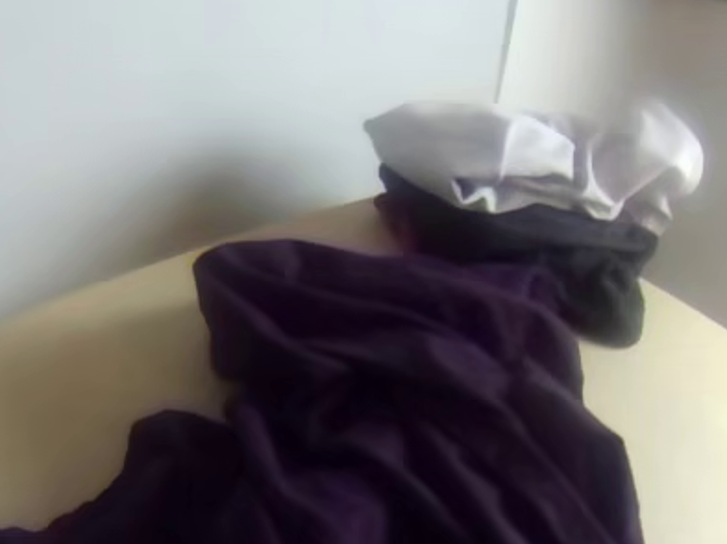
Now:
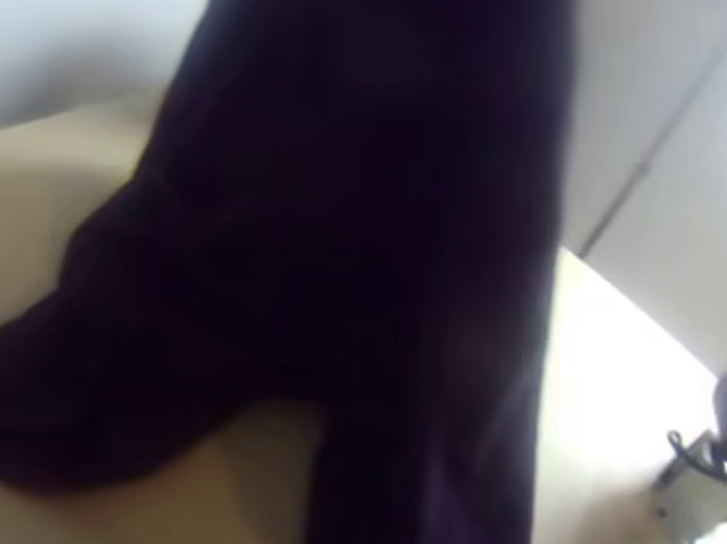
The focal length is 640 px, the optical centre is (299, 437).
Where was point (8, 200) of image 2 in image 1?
[130, 359]
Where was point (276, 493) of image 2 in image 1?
out of view
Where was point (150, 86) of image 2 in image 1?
[289, 206]
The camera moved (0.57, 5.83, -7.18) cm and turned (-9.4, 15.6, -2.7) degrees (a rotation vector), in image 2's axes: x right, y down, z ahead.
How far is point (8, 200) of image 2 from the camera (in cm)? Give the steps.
Same point in image 1: (130, 359)
Lens distortion: too large to triangulate
Depth ~ 44.7 cm
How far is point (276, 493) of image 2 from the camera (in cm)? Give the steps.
Same point in image 1: out of view, so can't triangulate
Depth ~ 36.4 cm
